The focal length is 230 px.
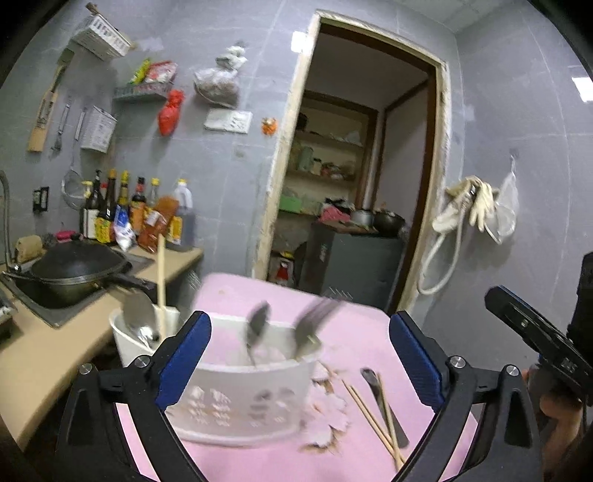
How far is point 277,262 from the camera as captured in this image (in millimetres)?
2032

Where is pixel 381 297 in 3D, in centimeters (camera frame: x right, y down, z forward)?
(54.7, 31.0, 139.2)

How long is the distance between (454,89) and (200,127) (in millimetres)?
1256

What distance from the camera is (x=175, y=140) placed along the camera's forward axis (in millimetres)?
723

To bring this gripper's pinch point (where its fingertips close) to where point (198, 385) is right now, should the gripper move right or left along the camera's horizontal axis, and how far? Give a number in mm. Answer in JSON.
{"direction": "left", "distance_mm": 73}

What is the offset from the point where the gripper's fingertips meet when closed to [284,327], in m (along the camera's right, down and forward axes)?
(-0.013, 0.039, 0.077)

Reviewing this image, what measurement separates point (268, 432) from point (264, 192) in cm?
76.7

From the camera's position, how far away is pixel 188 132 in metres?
0.723

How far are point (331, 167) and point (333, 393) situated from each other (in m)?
2.101

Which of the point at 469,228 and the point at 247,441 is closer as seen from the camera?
the point at 247,441

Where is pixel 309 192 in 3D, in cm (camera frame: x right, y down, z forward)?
(10.9, -55.4, 214.4)

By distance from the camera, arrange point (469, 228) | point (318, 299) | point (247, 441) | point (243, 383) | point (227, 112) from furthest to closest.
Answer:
point (469, 228), point (227, 112), point (318, 299), point (247, 441), point (243, 383)

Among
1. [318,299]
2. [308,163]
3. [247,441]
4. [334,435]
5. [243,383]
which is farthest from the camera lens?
[308,163]

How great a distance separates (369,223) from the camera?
1518mm

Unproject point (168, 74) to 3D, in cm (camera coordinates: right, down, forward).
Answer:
(-52.0, -70.6, 59.6)

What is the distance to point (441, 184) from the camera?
868mm

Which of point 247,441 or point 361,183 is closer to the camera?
point 247,441

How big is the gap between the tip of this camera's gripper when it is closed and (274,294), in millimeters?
425

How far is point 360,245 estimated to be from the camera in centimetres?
128.1

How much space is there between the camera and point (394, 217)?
4.378 ft

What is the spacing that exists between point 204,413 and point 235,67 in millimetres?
961

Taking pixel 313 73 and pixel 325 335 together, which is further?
pixel 313 73

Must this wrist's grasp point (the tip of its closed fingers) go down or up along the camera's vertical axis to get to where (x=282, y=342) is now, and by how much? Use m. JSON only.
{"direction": "down", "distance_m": 0.055}

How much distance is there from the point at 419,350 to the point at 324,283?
1.237 meters

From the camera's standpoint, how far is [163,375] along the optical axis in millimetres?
61

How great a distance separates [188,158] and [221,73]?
13.87 inches

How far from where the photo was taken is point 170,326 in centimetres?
18.9
